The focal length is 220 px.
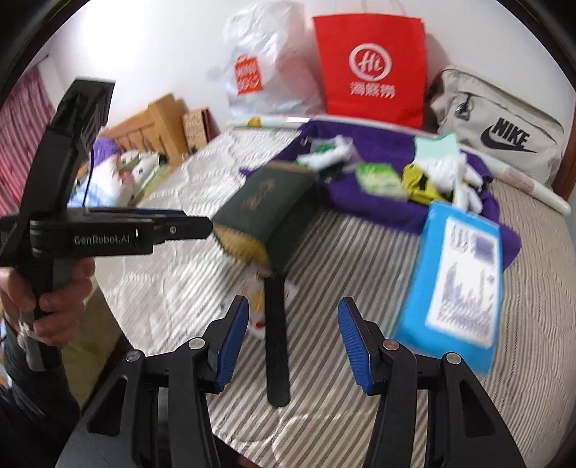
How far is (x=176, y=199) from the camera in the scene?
1.252 ft

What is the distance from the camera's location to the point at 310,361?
0.182m

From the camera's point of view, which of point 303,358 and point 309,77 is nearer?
point 303,358

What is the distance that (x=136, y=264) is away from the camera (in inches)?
11.68

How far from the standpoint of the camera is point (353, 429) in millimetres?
136

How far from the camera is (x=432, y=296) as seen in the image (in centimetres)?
13.8

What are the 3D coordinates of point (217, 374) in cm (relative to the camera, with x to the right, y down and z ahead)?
(-2.7, 4.6, 6.6)

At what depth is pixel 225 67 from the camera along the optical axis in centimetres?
43.4

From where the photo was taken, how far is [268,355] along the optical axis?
191mm

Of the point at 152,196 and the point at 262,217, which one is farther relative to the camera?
the point at 152,196

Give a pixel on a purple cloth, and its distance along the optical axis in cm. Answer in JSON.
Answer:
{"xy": [378, 143], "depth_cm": 36.2}

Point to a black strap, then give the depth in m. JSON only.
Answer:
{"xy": [277, 341], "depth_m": 0.198}

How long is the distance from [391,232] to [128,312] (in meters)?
0.376

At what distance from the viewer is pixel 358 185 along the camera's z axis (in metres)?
0.297

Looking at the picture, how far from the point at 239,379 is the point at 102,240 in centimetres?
17.0

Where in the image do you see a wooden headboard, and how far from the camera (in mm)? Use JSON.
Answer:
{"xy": [158, 119], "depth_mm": 743}

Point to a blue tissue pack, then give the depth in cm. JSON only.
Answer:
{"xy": [460, 281], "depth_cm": 13.9}

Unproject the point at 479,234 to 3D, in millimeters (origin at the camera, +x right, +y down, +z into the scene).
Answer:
(181, -10, 159)

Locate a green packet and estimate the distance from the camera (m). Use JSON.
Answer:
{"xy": [381, 176], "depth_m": 0.270}

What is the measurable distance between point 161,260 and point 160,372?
27.4 cm

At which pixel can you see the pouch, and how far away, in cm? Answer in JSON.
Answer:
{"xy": [273, 205], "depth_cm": 22.0}

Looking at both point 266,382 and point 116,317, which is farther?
point 116,317

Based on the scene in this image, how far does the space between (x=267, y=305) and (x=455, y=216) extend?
213 millimetres
